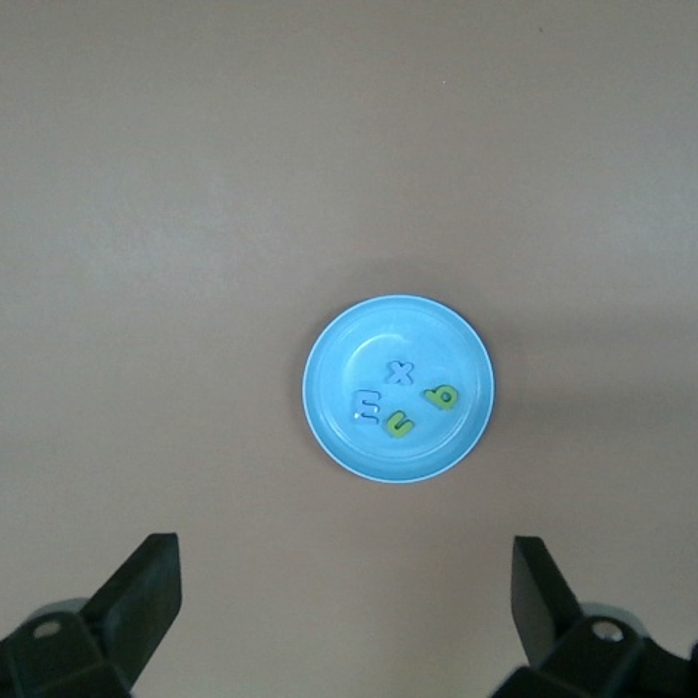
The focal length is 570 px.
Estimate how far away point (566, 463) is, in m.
0.630
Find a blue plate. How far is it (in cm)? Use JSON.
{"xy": [397, 381], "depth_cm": 60.9}
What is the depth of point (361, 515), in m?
0.631
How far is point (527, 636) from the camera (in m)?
0.133
